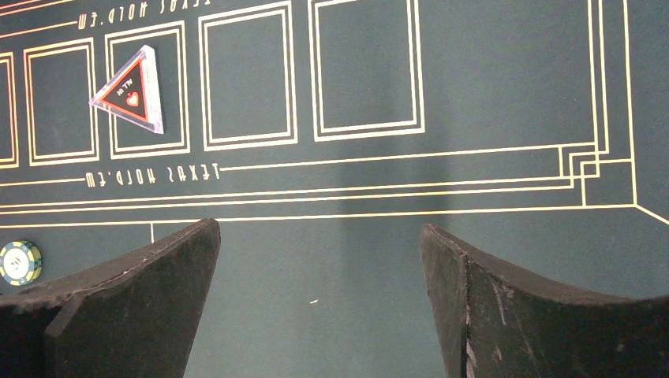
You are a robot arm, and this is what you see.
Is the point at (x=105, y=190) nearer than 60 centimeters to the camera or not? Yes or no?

yes

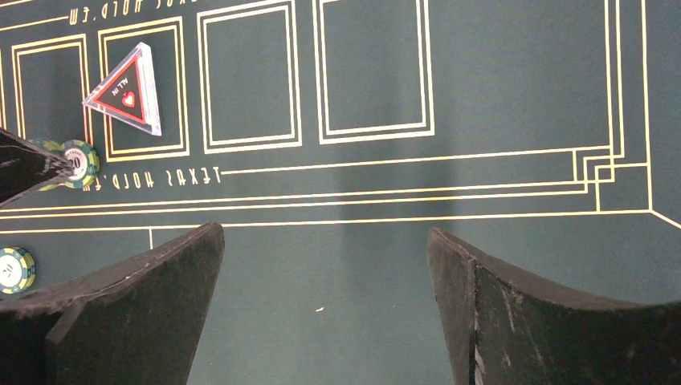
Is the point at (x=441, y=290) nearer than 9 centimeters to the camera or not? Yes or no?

no

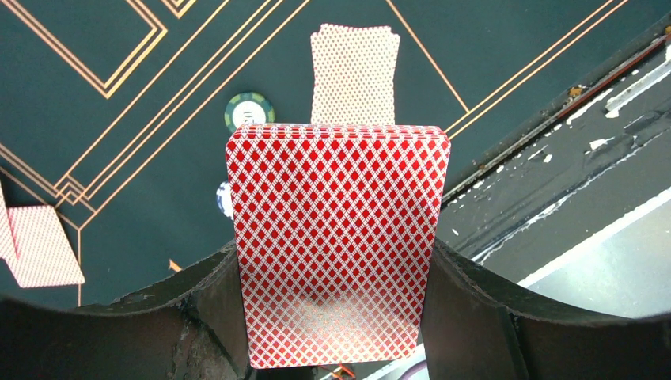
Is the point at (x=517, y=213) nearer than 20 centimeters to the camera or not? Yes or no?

no

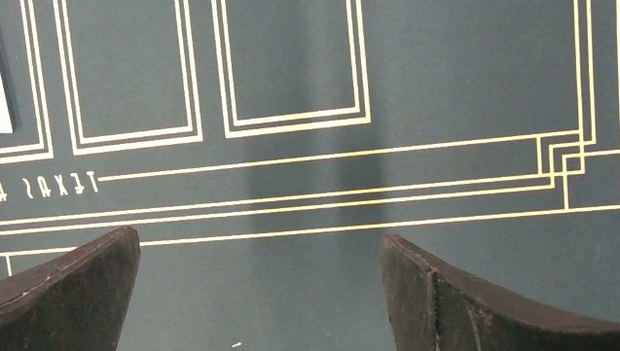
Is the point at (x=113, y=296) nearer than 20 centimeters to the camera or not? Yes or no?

yes

